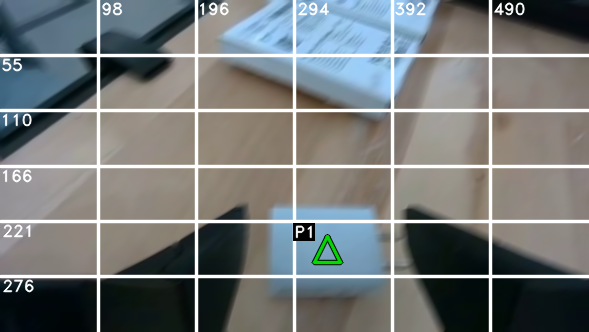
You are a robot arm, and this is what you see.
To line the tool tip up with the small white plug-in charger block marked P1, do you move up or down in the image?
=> down
